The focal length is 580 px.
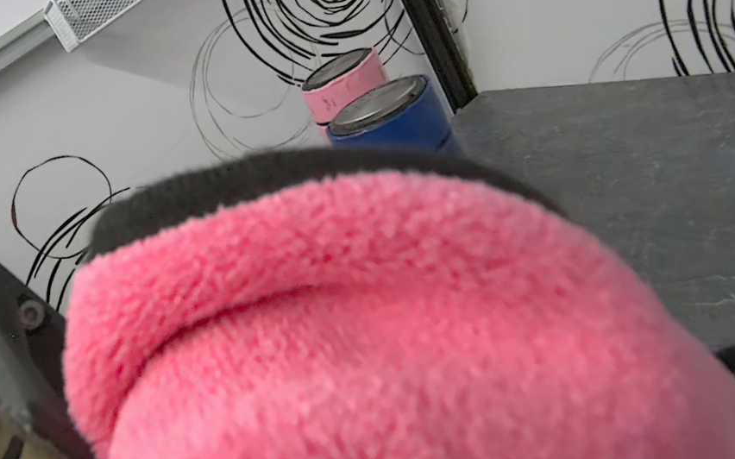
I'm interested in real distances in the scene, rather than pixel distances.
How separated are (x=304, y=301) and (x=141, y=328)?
20 millimetres

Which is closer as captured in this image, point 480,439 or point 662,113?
point 480,439

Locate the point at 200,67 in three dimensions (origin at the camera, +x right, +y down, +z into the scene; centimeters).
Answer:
(-21.3, -19.4, 71.0)

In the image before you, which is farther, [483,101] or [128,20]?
[483,101]

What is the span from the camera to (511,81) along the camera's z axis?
90.1 centimetres

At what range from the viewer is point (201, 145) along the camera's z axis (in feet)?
2.376

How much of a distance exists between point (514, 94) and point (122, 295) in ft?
2.703

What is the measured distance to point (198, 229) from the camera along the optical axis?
65mm

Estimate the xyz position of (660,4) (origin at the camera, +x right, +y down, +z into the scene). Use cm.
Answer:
(28.6, -22.2, 71.6)

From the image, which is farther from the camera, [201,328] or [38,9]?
[38,9]

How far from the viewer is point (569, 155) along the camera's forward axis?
671mm

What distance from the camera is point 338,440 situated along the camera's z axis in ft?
0.195

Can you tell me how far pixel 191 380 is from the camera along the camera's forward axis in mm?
65

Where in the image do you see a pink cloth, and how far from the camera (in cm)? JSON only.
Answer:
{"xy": [399, 403], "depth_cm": 6.2}

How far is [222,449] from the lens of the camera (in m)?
0.057

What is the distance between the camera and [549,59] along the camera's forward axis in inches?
33.12

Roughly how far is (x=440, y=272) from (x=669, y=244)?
0.492 meters

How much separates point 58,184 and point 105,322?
64.4cm
